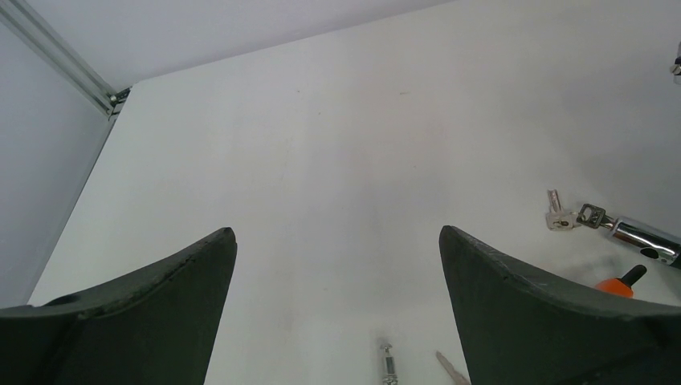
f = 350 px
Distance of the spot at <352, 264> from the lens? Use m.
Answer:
0.314
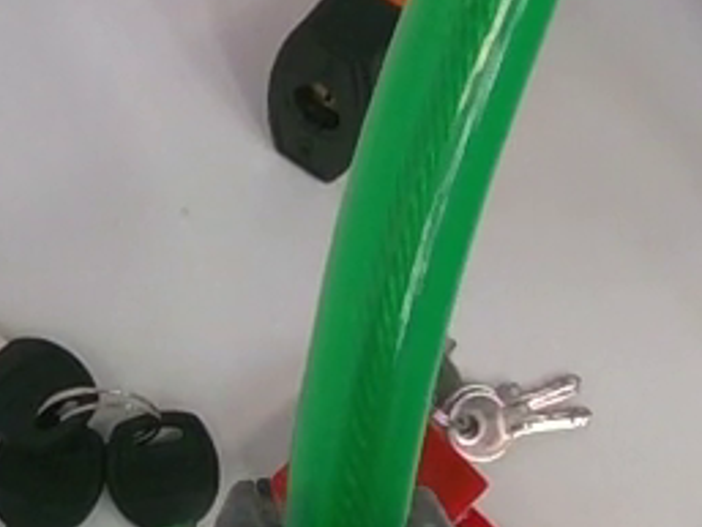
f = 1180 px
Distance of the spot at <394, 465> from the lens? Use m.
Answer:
0.105
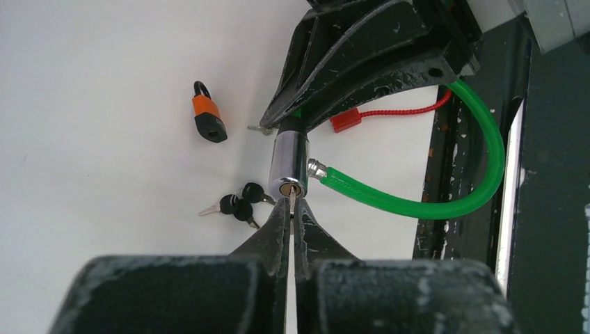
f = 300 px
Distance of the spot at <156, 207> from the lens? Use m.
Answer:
0.363
